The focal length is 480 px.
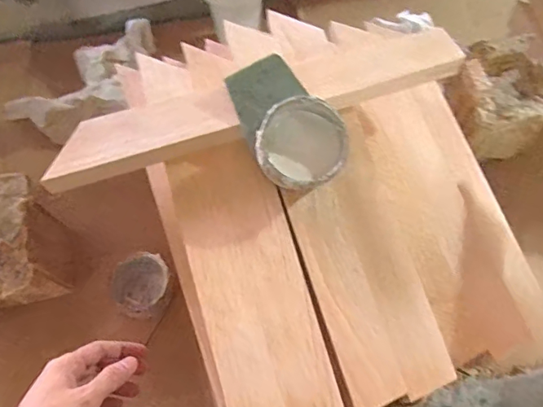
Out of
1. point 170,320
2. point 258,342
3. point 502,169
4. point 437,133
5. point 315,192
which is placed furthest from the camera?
point 502,169

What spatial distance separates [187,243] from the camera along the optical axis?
1.503 feet

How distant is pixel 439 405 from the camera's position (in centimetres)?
120.8

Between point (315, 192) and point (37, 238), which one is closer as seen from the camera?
point (315, 192)

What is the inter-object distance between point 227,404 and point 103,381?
0.11 meters

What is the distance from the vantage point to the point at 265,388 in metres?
0.41

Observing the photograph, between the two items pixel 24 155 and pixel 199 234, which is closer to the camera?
pixel 199 234

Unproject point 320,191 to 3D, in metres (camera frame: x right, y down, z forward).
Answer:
(0.048, -0.012, 0.478)

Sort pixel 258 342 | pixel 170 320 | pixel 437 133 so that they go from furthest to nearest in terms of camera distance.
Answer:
pixel 170 320 > pixel 437 133 > pixel 258 342

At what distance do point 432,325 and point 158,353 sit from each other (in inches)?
14.91

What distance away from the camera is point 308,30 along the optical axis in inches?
22.05

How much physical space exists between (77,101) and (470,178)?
551mm

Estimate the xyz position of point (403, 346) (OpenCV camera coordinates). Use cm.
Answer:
(11.7, 12.6, 42.7)

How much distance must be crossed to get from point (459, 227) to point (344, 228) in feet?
0.45

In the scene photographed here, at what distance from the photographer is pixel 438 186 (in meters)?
0.53

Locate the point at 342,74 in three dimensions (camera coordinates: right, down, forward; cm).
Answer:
(7.3, -13.2, 49.6)

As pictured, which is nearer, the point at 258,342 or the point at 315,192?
the point at 258,342

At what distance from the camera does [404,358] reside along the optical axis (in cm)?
42.2

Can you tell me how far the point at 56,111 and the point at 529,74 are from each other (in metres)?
0.67

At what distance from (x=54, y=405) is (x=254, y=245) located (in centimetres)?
21.0

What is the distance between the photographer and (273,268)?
0.45 meters

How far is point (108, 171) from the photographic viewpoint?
1.531 feet

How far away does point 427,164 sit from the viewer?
548 millimetres
